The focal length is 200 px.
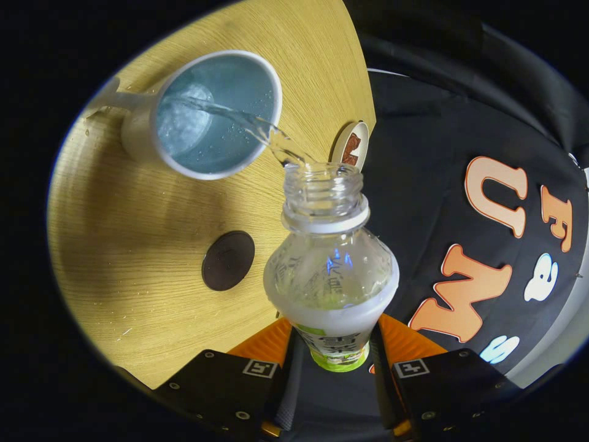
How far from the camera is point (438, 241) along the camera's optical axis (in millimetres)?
526

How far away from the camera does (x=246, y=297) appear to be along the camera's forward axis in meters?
0.359

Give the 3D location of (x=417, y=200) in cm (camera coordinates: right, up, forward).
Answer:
(40.6, 8.5, 58.1)

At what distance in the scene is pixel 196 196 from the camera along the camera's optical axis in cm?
20.7

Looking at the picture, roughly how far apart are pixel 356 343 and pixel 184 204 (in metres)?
0.214

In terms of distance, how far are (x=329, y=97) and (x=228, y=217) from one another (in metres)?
0.326

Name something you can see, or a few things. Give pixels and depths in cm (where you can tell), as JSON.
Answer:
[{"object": "clear plastic bottle", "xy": [330, 270]}, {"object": "wooden table", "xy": [125, 245]}, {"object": "dark round coaster", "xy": [228, 261], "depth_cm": 28.7}, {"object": "white cup", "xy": [210, 113]}]

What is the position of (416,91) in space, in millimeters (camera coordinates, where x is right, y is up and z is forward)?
(524, 732, 632)

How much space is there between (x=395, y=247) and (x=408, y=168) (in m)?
0.330

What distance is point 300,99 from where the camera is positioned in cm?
27.1

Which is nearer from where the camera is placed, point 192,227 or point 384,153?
point 192,227

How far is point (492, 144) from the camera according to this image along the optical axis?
46.5 cm

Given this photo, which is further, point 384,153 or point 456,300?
point 384,153

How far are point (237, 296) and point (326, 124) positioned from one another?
0.424m

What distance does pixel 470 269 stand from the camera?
456 millimetres

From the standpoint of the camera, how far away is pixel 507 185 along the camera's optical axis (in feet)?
1.405

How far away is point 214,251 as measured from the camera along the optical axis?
258mm

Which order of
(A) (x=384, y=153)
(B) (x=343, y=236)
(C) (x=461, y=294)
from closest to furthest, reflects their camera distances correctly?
(B) (x=343, y=236) → (C) (x=461, y=294) → (A) (x=384, y=153)
